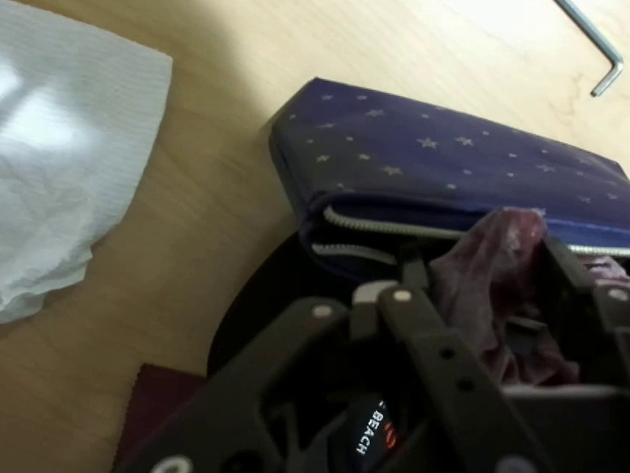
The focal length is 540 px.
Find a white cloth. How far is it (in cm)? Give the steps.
Position in the image: (39, 153)
Edges: (42, 10), (42, 304)
Apparent size = 304 − 10 = 294 px
Physical size ≈ 14.3 cm
Depth = focal length × physical size ÷ apparent size = 540 × 14.3 ÷ 294 = 26.3 cm
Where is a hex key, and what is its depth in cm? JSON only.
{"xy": [585, 25], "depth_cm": 26.9}
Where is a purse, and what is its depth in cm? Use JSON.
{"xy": [420, 145], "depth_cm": 20.6}
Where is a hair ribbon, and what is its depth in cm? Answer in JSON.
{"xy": [483, 277], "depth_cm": 15.5}
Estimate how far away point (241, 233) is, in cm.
28.6
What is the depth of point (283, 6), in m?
0.254
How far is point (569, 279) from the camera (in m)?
0.143
